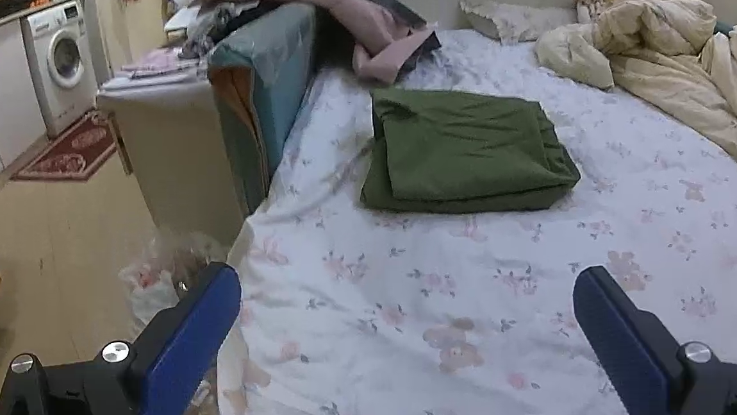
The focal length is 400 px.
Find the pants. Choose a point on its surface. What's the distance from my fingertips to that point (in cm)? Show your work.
Where the fingertips would meet: pixel (402, 259), depth ≈ 13.1 cm
Pants: pixel (461, 154), depth ≈ 55.2 cm
Forward = object depth - fingertip depth = 55.2 - 13.1 = 42.1 cm
Right of the fingertips ≈ 8.2 cm
Down from the fingertips ≈ -3.8 cm
Total distance = √(forward² + right² + down²) = √(42.1² + 8.2² + (-3.8)²) = 43.1 cm
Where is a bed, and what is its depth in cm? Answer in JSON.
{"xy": [404, 353], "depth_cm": 32.2}
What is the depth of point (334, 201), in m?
0.54
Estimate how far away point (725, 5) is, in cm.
106.3
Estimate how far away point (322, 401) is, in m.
0.27
